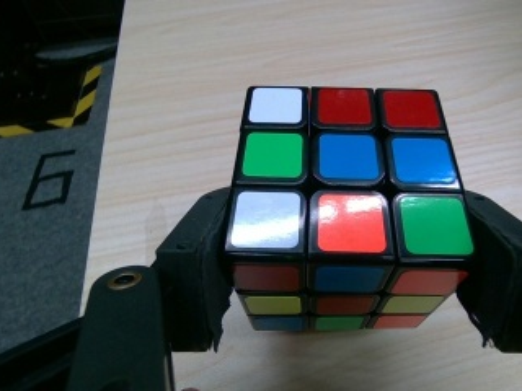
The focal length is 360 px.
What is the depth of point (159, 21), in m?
0.294
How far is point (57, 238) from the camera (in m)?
0.918
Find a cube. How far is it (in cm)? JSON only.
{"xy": [345, 212], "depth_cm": 7.7}
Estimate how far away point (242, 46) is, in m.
0.269
